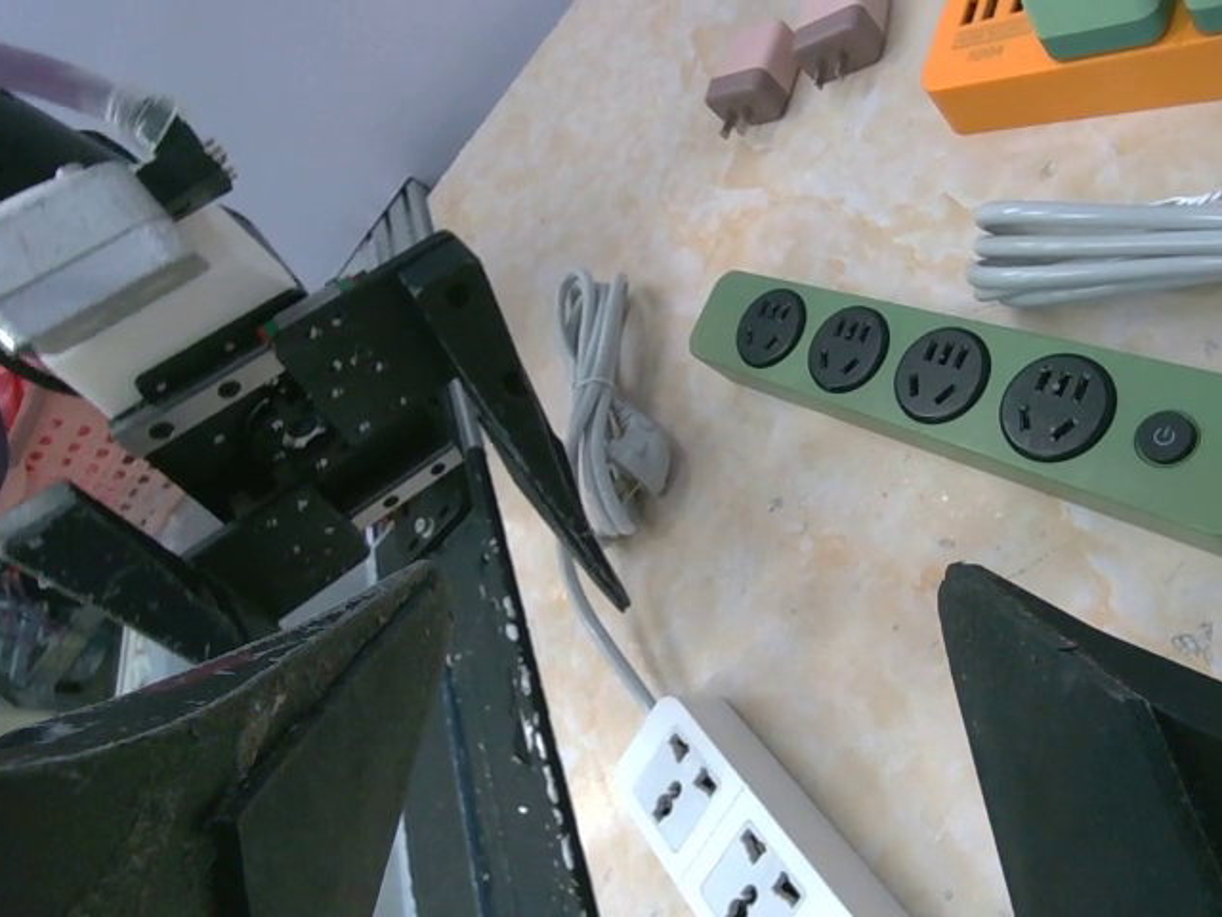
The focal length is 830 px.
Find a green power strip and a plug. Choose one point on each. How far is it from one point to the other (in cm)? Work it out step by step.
Green power strip: pixel (1169, 444), depth ≈ 23.6 cm
Plug: pixel (837, 56), depth ≈ 40.7 cm
Offset across the image ≈ 20.9 cm
Depth offset = 40.7 − 23.6 = 17.1 cm
Straight-line distance = √(offset across the image² + depth offset²) = √(20.9² + 17.1²) = 27.0 cm
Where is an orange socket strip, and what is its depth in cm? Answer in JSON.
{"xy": [999, 86], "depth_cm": 32.1}
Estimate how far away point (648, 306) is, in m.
0.469
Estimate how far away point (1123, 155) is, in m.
0.306
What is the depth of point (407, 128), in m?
0.734
